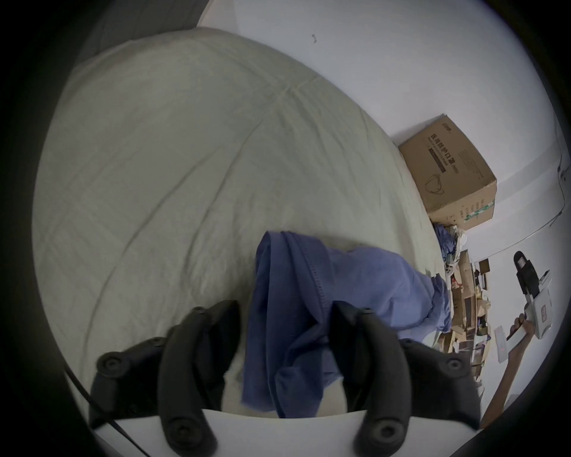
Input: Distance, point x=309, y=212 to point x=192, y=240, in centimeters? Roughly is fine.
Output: I'd say 11 cm.
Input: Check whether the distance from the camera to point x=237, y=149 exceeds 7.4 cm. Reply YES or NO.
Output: YES.
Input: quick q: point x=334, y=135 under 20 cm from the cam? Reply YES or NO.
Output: NO.
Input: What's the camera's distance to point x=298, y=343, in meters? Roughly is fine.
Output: About 0.09 m.
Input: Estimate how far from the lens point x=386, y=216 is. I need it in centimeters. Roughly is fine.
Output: Roughly 29 cm.
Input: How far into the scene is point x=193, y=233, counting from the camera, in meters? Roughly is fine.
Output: It's roughly 0.10 m from the lens.
